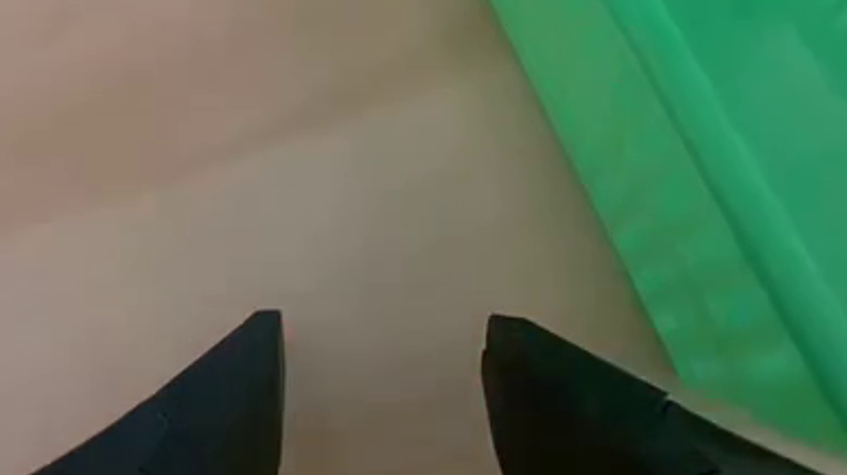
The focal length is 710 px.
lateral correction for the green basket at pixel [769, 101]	7.4 cm to the right
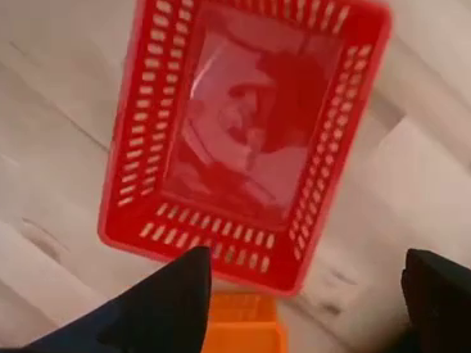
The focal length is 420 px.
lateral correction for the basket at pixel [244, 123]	2.8 cm to the left
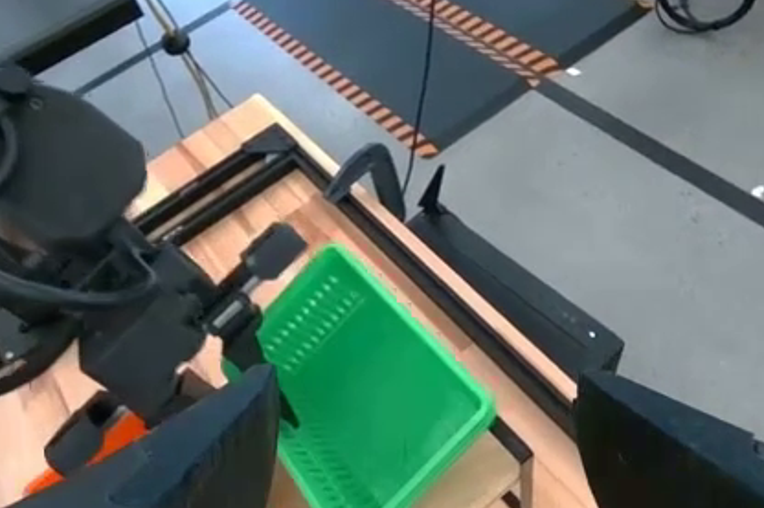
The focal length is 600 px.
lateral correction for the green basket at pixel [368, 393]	1.7 cm to the left
